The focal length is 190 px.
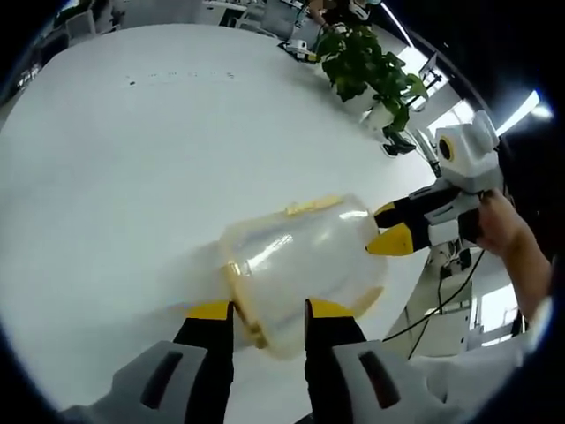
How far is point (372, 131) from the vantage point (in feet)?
1.65

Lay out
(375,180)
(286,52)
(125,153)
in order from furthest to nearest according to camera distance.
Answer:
(286,52) → (375,180) → (125,153)

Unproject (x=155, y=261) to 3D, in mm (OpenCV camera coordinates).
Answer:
(-117, 45, 148)

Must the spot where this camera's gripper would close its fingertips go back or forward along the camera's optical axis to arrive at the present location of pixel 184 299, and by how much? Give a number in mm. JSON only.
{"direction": "forward", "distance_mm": 24}

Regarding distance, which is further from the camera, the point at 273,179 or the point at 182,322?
the point at 273,179

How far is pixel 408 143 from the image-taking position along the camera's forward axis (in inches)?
23.24

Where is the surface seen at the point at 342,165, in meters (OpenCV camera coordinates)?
(0.128, -0.096, 0.352)

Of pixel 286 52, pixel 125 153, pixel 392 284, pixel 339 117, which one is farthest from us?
pixel 286 52

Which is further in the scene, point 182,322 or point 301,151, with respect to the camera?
point 301,151

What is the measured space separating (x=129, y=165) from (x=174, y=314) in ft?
0.56

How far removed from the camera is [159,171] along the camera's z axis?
0.593 ft

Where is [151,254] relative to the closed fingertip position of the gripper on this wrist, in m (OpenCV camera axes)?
(-0.120, -0.011, 0.024)

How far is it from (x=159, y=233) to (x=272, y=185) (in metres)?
0.15

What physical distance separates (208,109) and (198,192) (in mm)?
154

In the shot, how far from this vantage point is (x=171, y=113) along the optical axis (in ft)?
0.71

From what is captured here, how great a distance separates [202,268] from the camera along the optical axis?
16.9cm

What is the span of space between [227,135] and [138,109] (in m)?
0.15

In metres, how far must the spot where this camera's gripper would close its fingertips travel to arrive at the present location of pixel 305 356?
0.14

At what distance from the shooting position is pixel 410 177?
58.6cm

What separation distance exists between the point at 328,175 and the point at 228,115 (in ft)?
0.65

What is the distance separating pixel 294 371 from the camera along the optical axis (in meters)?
0.16

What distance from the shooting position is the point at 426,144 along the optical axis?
73.96 inches

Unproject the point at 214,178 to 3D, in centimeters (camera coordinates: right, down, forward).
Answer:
(-7.6, -4.1, 21.2)

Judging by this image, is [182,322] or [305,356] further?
[305,356]

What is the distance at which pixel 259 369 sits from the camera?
5.83 inches

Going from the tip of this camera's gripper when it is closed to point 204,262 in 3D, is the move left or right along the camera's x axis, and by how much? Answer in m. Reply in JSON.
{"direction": "left", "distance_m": 0.071}

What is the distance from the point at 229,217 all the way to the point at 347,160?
0.29 metres
